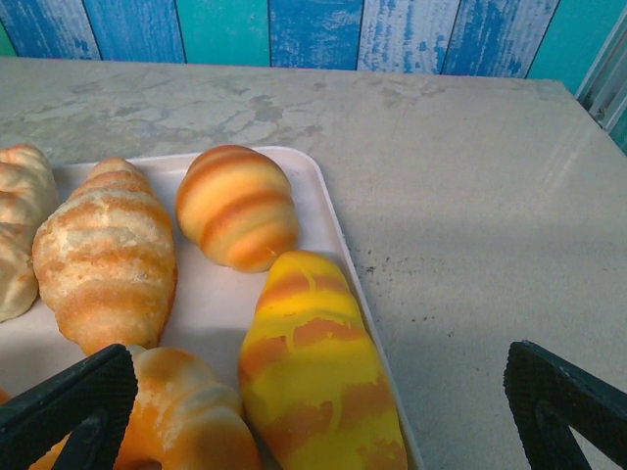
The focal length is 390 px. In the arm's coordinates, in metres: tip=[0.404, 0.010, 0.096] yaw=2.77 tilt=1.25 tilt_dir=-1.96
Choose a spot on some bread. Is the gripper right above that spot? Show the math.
Bread: pixel (29, 196)
Where the gripper would land: (312, 428)
Error right in the image ≈ -0.159 m
Error up in the image ≈ 0.117 m
Image right, in the arm's axes = (cos(yaw), sin(yaw)) = (cos(2.77), sin(2.77)) = (-0.932, 0.363)
Image up, in the arm's axes = (-sin(yaw), cos(yaw)) = (-0.363, -0.932)
Move = error right · image right + error up · image up = -0.159 · (-0.932, 0.363) + 0.117 · (-0.363, -0.932) = (0.106, -0.167) m
Target = tip + move = (0.404, 0.010) + (0.106, -0.167) = (0.510, -0.157) m
Distance to move = √(0.106² + (-0.167)²) = 0.198 m
Lined up (within 0.02 m)? 0.198 ≥ 0.02, so no
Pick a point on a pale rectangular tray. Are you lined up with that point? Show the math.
Pale rectangular tray: pixel (217, 298)
Where the gripper would land: (312, 428)
Error right in the image ≈ -0.052 m
Error up in the image ≈ 0.076 m
Image right, in the arm's axes = (cos(yaw), sin(yaw)) = (cos(2.77), sin(2.77)) = (-0.932, 0.363)
Image up, in the arm's axes = (-sin(yaw), cos(yaw)) = (-0.363, -0.932)
Move = error right · image right + error up · image up = -0.052 · (-0.932, 0.363) + 0.076 · (-0.363, -0.932) = (0.021, -0.090) m
Target = tip + move = (0.404, 0.010) + (0.021, -0.090) = (0.425, -0.080) m
Distance to move = √(0.021² + (-0.090)²) = 0.092 m
Lined up (within 0.02 m)? 0.092 ≥ 0.02, so no
